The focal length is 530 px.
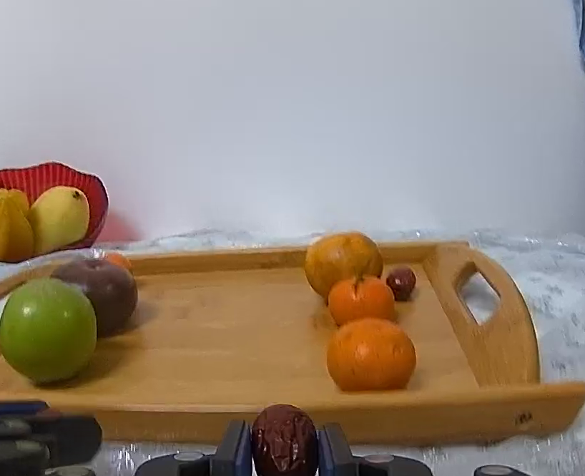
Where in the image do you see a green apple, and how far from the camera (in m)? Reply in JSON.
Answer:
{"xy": [46, 331], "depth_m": 0.256}

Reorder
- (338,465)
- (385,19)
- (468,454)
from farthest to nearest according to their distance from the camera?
(385,19), (468,454), (338,465)

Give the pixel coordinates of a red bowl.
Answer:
(91, 197)

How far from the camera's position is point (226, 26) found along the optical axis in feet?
2.304

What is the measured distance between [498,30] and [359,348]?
2.041 feet

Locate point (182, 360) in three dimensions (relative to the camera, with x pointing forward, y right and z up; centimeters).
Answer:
(29.9, -6.5, -7.0)

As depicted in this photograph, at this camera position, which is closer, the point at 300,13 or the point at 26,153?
the point at 300,13

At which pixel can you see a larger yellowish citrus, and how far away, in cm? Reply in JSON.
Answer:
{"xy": [343, 261], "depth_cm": 34.5}

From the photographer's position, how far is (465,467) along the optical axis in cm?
19.9

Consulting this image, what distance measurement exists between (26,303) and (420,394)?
20.7 cm

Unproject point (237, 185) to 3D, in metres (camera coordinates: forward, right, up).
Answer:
(0.754, -0.078, 0.076)

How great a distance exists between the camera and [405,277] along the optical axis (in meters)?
0.363

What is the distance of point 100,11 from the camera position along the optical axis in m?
0.702

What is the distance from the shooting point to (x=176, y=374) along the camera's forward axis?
284 millimetres

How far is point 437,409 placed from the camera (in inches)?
8.14

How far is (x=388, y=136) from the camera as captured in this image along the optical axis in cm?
72.5

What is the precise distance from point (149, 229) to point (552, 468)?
67.8cm

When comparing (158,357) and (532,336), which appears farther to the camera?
(158,357)

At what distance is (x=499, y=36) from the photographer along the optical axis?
2.233ft

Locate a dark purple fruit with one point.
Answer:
[101,295]

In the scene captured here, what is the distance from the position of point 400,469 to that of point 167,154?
0.705 meters

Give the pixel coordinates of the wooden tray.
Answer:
(219,413)
